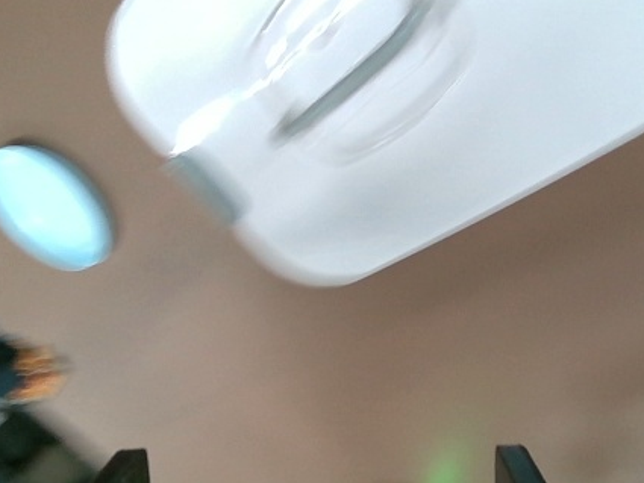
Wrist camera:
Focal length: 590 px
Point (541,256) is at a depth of 53.0 centimetres.
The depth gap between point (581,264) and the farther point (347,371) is 22.2 centimetres.
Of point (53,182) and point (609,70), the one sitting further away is point (53,182).
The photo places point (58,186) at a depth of 75.1 centimetres.
